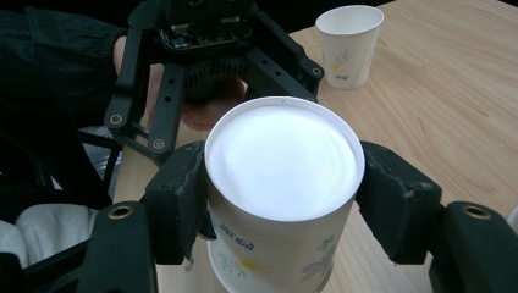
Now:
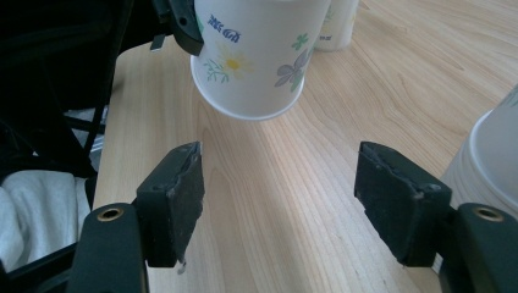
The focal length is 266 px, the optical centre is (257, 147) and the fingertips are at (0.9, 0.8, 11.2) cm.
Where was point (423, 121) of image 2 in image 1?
[445, 173]
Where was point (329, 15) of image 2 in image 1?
[345, 56]
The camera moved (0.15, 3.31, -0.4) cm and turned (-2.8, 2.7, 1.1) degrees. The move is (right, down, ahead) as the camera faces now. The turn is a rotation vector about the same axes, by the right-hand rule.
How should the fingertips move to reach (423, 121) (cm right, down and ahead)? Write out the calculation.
Same point in image 1: (445, 173)
Lens distortion: small
Corrected for the turn = (445, 173) rotated by (2.8, -2.7, -1.1) degrees = (427, 156)
Shift in y = 156 - 121 = 35 px
Pixels from centre = 156 - 147 = 9 px
Depth = (focal length · move down - pixels from centre · move ahead) / shift = (266 · 3.31 - 9 · (-0.4)) / 35 = (880.46 - (-3.6)) / 35 = 884.06 / 35 = 25.3 cm
Right of the camera = (x - centre x) · depth / focal length = (423 - 257) · 25.3 / 266 = 15.8 cm
Down from the camera = (y - centre y) · depth / focal length = (121 - 147) · 25.3 / 266 = -2.5 cm
Offset = (right, down, depth) - fingertips = (15.8, -2.5, 25.3) - (0.9, 0.8, 11.2) = (14.9, -3.3, 14.1) cm
Between the fingers? no
